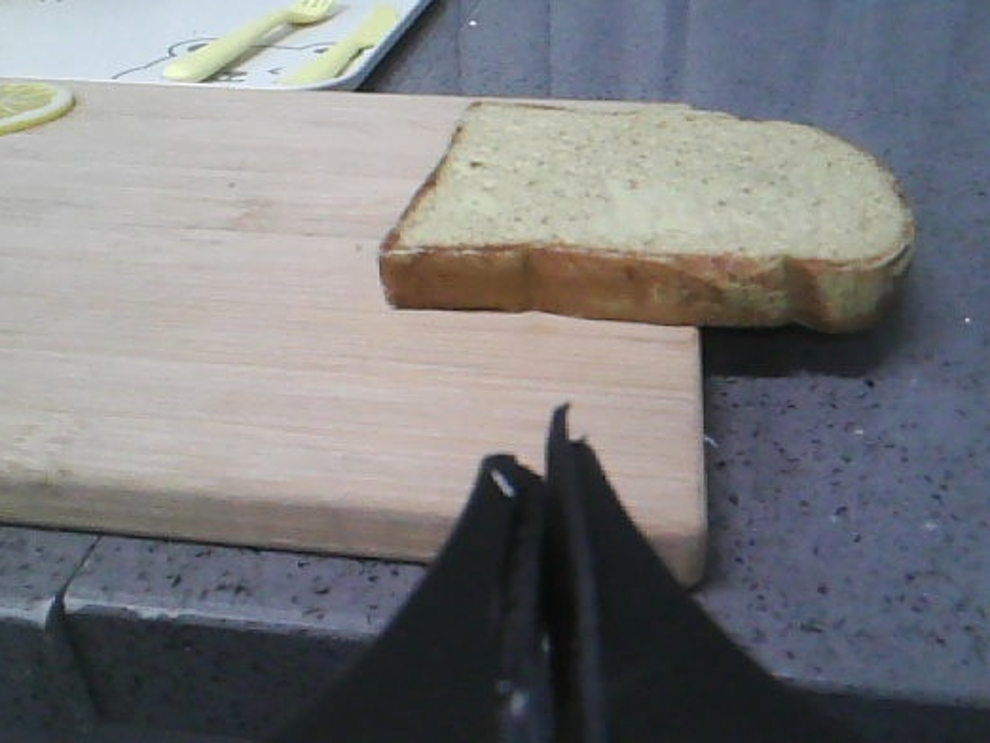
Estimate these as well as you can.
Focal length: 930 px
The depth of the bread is 26.4 centimetres.
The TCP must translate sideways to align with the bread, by 3.6 centimetres to the right.
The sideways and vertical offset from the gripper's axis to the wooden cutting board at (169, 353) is 9.3 centimetres to the left and 3.3 centimetres down.
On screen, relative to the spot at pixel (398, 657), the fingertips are higher.
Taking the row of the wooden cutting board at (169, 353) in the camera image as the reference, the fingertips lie below it.
